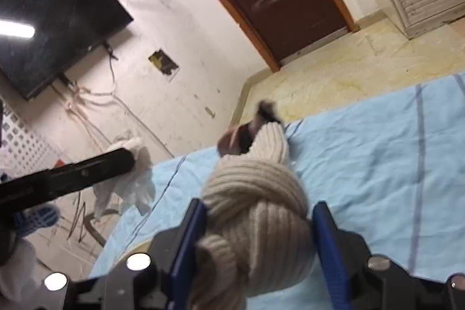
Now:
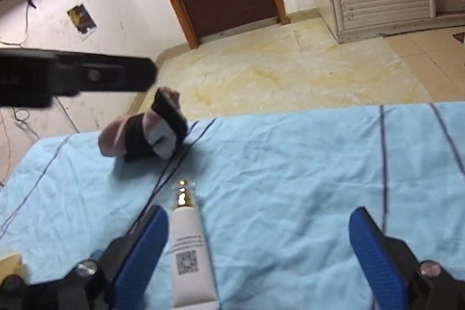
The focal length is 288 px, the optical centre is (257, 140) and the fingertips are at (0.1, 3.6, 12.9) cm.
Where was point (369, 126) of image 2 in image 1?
[410, 100]
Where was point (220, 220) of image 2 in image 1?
[314, 182]
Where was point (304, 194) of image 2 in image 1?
[367, 153]
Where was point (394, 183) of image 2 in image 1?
[429, 134]
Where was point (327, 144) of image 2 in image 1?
[381, 118]
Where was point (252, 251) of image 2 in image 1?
[337, 196]
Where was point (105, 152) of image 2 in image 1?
[224, 153]
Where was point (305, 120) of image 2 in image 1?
[366, 105]
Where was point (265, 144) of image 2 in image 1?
[339, 127]
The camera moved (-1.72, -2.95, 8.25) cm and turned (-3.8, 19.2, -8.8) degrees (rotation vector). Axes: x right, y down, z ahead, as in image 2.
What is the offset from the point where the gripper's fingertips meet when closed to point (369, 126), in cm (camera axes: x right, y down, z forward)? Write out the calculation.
Same point in image 1: (410, 100)
Lens distortion: too large to triangulate
Depth by eye ~ 19.5 cm
Right of the camera ~ 8.0 cm
Down from the camera ~ -1.0 cm
Offset = (right, down, depth) - fingertips = (8.0, -1.0, 19.5) - (0.1, 3.6, 12.9) = (7.9, -4.6, 6.6) cm
If I closed now, would that point be between the fingertips? no
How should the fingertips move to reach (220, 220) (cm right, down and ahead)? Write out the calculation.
Same point in image 1: (314, 182)
Lens distortion: small
Without the rotation = (314, 182) rotated by (3.8, -19.2, 8.8) degrees = (211, 163)
Parallax in y = 163 - 220 = -57 px
Pixels from centre = 163 - 140 = 23 px
Depth = (focal length * move down - pixels from centre * move ahead) / parallax = (288 * (-2.95) - 23 * 8.25) / (-57) = (-849.6 - 189.75) / (-57) = -1039.35 / (-57) = 18.2 cm
Right of the camera ~ -2.4 cm
Down from the camera ~ 5.2 cm
Offset = (right, down, depth) - fingertips = (-2.4, 5.2, 18.2) - (0.1, 3.6, 12.9) = (-2.5, 1.6, 5.3) cm
If I closed now, would that point be between the fingertips? no
